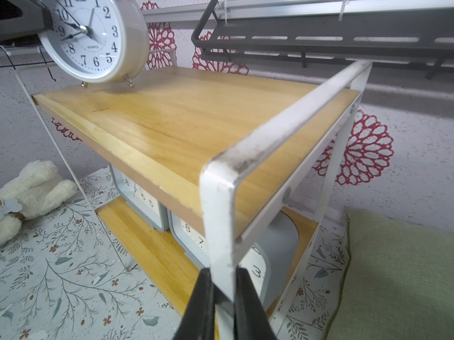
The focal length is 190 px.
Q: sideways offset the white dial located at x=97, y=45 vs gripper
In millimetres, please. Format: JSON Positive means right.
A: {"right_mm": -116}
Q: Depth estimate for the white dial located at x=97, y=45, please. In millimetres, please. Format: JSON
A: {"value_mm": 176}
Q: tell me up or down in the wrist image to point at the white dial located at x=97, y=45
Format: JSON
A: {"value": "up"}
